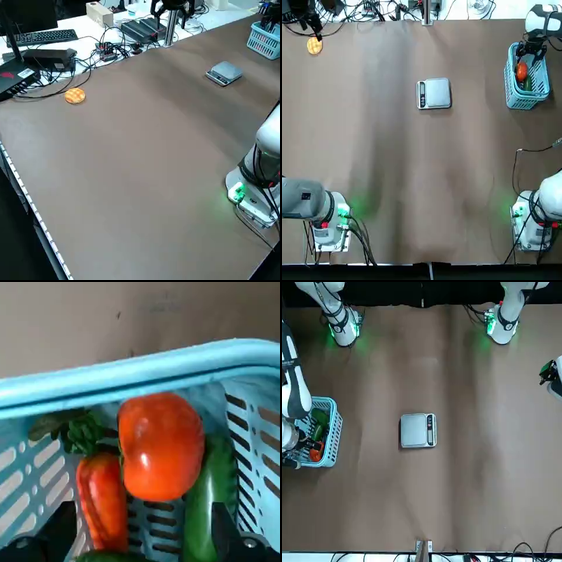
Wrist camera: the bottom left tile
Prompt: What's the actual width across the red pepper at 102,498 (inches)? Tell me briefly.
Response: Side to side, the width of the red pepper at 102,498 is about 1.6 in.

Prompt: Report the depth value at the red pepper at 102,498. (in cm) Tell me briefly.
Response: Looking through the camera, the red pepper at 102,498 is about 23.1 cm away.

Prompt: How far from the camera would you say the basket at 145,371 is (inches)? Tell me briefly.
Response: From the viewpoint of this photo, the basket at 145,371 is 3.9 in away.

